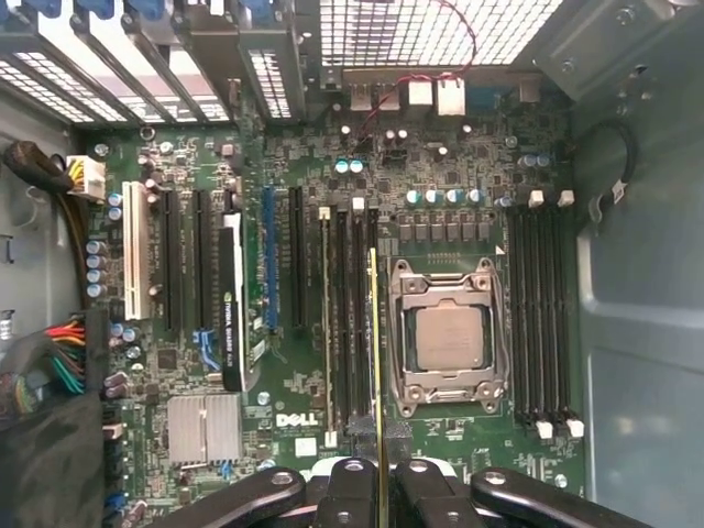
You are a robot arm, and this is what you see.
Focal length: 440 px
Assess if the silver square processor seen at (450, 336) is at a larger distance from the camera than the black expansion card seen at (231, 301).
yes
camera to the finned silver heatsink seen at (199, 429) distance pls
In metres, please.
0.270 m
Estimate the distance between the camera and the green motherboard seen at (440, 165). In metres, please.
0.291 m
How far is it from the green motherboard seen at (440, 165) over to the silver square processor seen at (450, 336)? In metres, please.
0.113 m
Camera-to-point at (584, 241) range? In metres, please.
0.292 m
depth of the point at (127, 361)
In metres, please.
0.280 m
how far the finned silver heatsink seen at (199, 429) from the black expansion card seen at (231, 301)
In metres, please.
0.106 m
